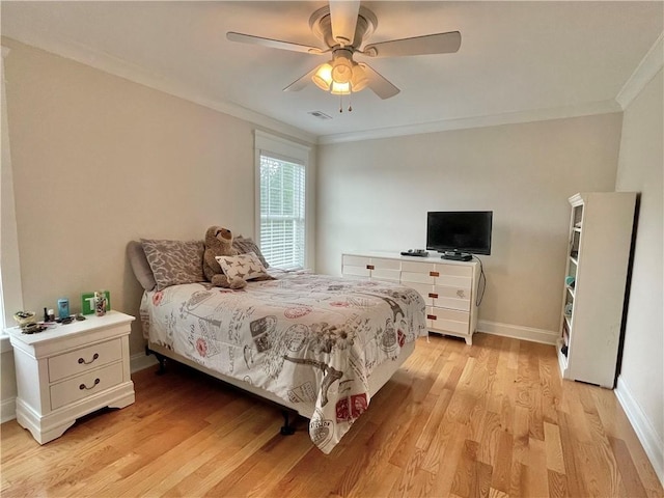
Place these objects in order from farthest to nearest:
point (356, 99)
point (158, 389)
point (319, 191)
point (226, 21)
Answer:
1. point (319, 191)
2. point (356, 99)
3. point (158, 389)
4. point (226, 21)

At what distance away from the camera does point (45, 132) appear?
214cm

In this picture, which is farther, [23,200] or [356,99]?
[356,99]

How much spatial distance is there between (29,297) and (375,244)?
3.42 m

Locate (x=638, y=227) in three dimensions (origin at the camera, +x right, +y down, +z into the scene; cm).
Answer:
(226, -16, 243)

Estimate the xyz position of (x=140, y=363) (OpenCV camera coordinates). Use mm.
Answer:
(-1596, 956, 2750)

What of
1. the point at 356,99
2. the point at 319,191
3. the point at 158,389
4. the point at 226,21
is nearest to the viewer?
the point at 226,21

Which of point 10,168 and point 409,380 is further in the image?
point 409,380

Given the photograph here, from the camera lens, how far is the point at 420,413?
7.24ft

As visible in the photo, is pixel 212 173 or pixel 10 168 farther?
pixel 212 173

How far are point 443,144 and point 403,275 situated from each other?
5.28 feet

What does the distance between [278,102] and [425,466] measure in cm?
317

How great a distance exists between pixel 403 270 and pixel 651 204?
80.8 inches

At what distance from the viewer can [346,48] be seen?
6.19 ft

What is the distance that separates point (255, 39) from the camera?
1.75m

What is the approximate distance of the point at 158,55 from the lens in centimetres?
233

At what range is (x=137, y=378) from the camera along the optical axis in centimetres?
260

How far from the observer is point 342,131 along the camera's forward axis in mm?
4352

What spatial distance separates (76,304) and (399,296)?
232 cm

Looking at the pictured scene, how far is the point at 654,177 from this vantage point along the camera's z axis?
2.21m

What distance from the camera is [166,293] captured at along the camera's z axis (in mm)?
2426

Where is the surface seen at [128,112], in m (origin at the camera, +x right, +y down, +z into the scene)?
(-1.58, -1.06, 2.56)

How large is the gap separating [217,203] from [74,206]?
1.23m
